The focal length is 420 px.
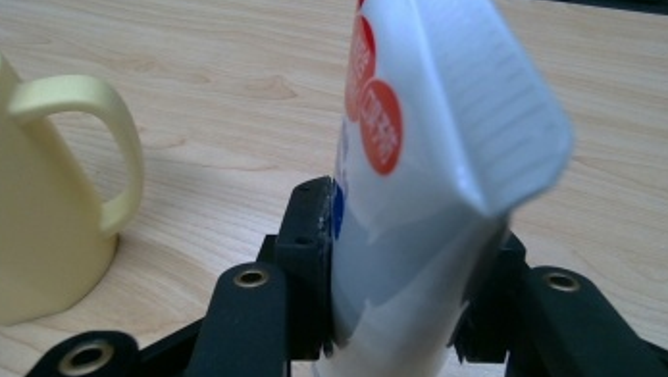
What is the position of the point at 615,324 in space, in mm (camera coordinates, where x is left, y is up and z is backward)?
(-42, -20, -60)

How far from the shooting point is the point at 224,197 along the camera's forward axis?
22.9 cm

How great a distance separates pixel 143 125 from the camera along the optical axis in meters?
0.274

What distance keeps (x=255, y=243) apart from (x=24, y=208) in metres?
0.093

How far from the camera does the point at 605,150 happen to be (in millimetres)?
227

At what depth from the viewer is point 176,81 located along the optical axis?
30.2 centimetres

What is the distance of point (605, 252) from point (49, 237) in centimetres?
24.0

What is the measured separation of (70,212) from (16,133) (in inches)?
1.61

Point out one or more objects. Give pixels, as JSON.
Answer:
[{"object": "tube", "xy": [422, 191]}]

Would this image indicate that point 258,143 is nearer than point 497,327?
No

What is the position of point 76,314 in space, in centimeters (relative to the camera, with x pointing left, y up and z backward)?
(11.8, -5.8, -19.3)

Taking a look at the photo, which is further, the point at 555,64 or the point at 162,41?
the point at 162,41

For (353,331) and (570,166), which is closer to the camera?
(353,331)

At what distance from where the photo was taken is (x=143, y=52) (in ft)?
1.082

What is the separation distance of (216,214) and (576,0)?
1794 mm

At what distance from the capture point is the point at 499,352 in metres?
0.080

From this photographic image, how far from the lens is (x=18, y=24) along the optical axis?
0.378 meters

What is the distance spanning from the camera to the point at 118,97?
6.32 inches
